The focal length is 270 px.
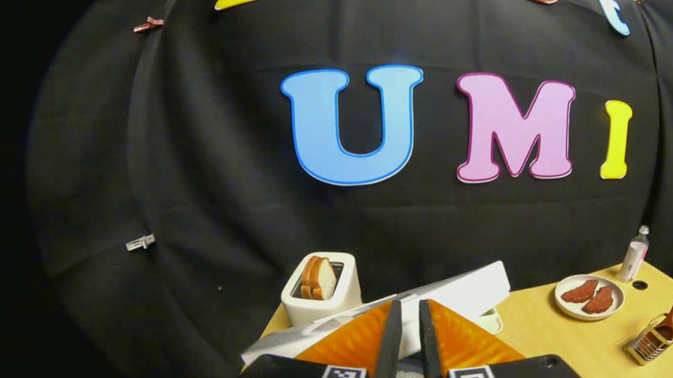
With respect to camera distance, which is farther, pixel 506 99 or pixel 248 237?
pixel 248 237

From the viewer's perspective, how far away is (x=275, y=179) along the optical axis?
2.038 ft

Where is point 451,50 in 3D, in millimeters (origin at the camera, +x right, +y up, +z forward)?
(244, 370, 480)

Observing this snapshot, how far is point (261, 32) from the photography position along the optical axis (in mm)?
541

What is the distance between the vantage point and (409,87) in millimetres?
521

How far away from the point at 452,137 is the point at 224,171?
56.5 centimetres

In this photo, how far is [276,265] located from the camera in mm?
684

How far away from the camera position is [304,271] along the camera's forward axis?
1.522 feet

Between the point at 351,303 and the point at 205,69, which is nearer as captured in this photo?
the point at 351,303

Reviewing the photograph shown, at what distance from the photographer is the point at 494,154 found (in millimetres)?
520

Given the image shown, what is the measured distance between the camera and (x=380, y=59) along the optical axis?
0.517 meters

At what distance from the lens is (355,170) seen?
58.5cm

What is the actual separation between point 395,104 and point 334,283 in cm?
44.8

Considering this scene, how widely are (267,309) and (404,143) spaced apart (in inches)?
27.13

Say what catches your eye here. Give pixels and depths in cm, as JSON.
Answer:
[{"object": "white toaster", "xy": [322, 287], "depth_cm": 45.0}]

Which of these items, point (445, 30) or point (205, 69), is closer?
point (445, 30)

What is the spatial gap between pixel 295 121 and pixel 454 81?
379mm

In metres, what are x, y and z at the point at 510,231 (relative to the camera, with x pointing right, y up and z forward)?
(0.440, -0.133, 0.555)
